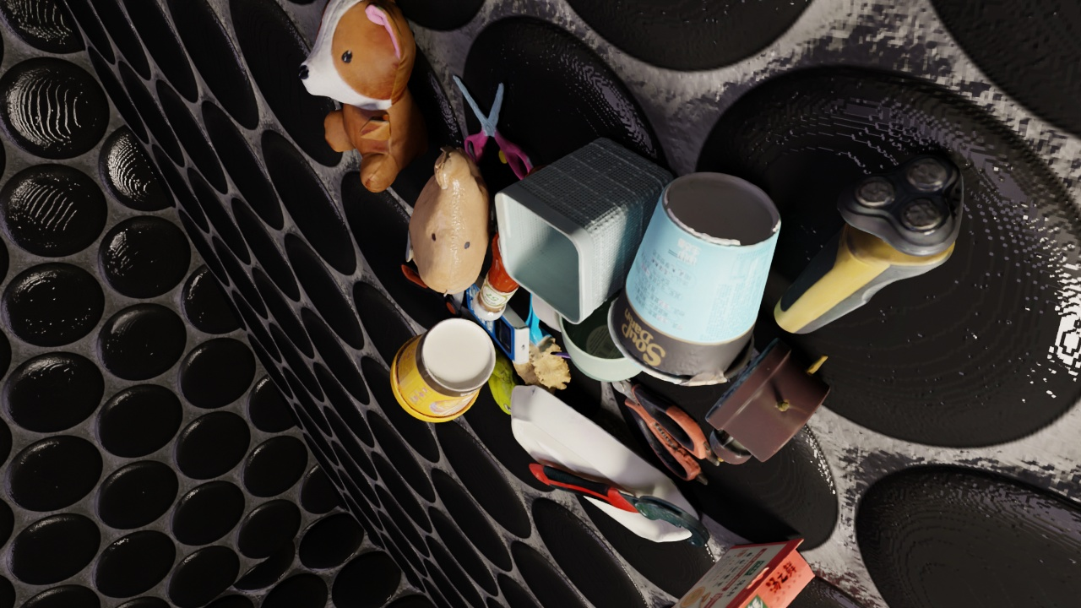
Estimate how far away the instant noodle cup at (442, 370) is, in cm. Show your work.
Endpoints: (390, 369), (493, 368)
Physical size ≈ 12.9 cm
Apparent size = √((493 − 390)² + (369 − 368)²) = 103 px
Focal length ≈ 770 px
Depth = focal length × physical size ÷ apparent size = 770 × 12.9 ÷ 103 = 96.4 cm
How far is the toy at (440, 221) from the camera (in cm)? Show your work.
Endpoints: (464, 152), (430, 289)
Physical size ≈ 13.8 cm
Apparent size = √((464 − 430)² + (289 − 152)²) = 141 px
Depth = focal length × physical size ÷ apparent size = 770 × 13.8 ÷ 141 = 75.4 cm
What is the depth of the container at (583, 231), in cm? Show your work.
Endpoints: (612, 141), (530, 293)
Physical size ≈ 13.3 cm
Apparent size = √((612 − 530)² + (293 − 141)²) = 173 px
Depth = focal length × physical size ÷ apparent size = 770 × 13.3 ÷ 173 = 59.2 cm
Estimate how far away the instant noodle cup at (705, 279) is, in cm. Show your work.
Endpoints: (719, 173), (666, 381)
Physical size ≈ 14.9 cm
Apparent size = √((719 − 666)² + (381 − 173)²) = 215 px
Depth = focal length × physical size ÷ apparent size = 770 × 14.9 ÷ 215 = 53.4 cm
